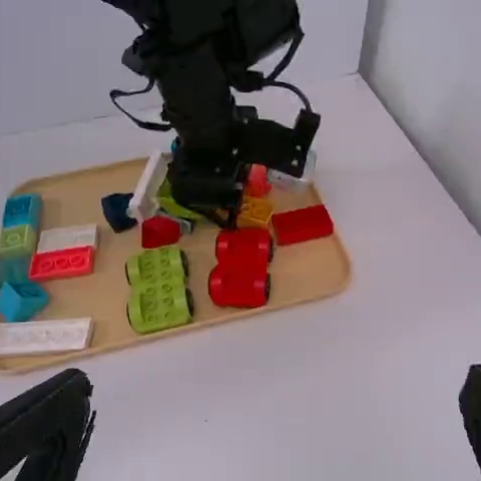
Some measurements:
Query: If you want to line up with the red block at pixel (62, 263), is it a left or a right move?
A. left
B. right
Result: A. left
Query: What advance is still needed to bring the fingertips level with the red car at pixel (242, 282)?
A. 27.0 cm
B. 69.5 cm
C. 43.3 cm
D. 111.6 cm
Result: A. 27.0 cm
Query: How far forward, along the gripper's axis, is the long white block at pixel (39, 338) from the tips of the jaws?
A. 23.0 cm
B. 10.6 cm
Result: A. 23.0 cm
Query: Quick one: fingertip distance to the green car at pixel (159, 291)?
A. 32.6 cm
B. 15.6 cm
Result: A. 32.6 cm
Query: Project the fingertip-to-teal block at pixel (23, 299) vector onto the approach axis: how long is it?
A. 12.2 cm
B. 25.3 cm
C. 5.9 cm
D. 2.8 cm
Result: B. 25.3 cm
Query: how far do I still have to push forward to be even with the red block at pixel (62, 263)
A. 57.4 cm
B. 31.0 cm
C. 16.7 cm
Result: B. 31.0 cm
Query: how far do I still have to push forward to be even with the wooden tray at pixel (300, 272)
A. 43.8 cm
B. 30.7 cm
Result: B. 30.7 cm
Query: The wooden tray left of the gripper?
A. Yes
B. No
Result: B. No
